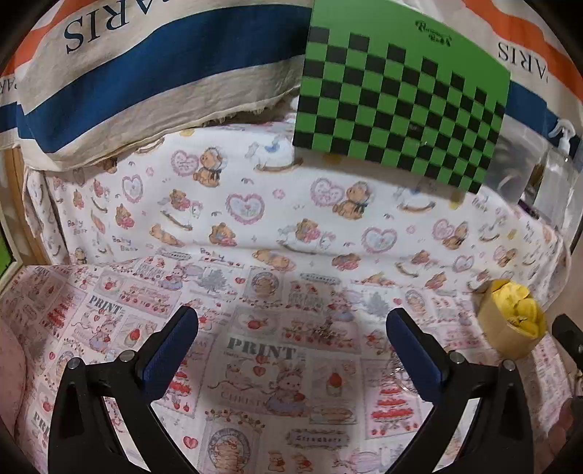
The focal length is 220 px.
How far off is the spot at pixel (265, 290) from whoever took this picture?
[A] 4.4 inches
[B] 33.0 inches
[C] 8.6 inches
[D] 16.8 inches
C
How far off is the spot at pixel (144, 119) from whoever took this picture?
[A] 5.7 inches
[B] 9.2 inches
A
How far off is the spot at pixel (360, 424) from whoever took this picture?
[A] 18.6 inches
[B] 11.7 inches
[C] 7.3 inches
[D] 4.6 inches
D
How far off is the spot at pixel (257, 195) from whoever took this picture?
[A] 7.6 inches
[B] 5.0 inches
A
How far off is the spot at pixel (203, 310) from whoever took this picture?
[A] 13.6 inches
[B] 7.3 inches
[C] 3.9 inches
B
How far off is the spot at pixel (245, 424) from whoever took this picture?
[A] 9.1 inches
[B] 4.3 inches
B
